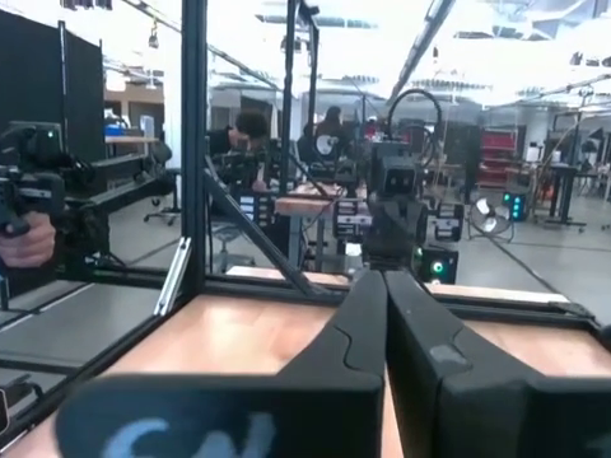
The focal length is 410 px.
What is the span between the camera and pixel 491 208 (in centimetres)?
448.9

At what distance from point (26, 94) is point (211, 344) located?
2554 mm

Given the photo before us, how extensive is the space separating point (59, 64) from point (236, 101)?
5.228 ft

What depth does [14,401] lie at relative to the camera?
1.356ft

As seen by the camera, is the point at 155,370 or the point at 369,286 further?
the point at 155,370

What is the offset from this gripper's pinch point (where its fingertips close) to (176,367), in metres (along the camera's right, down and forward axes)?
(-0.181, 0.157, 0.424)

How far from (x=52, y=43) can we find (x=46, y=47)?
0.072 m

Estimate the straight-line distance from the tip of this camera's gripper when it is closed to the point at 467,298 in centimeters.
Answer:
73.1

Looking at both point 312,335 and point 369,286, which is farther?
point 312,335

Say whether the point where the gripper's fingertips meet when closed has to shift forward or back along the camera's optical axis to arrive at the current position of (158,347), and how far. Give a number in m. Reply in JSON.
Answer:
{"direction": "forward", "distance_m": 0.475}

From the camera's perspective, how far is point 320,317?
2.288 ft

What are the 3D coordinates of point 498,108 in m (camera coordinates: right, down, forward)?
(2.096, -1.305, 4.246)

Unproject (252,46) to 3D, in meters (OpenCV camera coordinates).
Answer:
(-0.491, -1.740, 3.929)

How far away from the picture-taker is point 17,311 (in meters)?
2.409

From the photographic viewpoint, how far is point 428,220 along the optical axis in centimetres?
57.3

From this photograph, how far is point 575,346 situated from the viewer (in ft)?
2.002

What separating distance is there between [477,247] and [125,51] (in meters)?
4.057

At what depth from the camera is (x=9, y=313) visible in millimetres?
2371

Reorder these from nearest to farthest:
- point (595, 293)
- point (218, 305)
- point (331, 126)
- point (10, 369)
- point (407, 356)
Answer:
1. point (407, 356)
2. point (218, 305)
3. point (10, 369)
4. point (331, 126)
5. point (595, 293)

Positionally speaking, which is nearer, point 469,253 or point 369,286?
point 369,286

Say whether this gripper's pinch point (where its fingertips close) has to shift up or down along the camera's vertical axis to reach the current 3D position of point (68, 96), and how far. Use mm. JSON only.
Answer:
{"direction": "up", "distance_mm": 882}

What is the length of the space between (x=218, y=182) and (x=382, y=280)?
65.4 cm

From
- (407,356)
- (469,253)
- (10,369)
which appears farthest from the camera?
(469,253)

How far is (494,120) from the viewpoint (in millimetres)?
4285

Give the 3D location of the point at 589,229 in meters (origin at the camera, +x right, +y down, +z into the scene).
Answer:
(3.346, 0.009, 4.506)

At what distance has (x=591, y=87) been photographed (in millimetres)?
3987

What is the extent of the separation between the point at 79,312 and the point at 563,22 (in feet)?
15.708
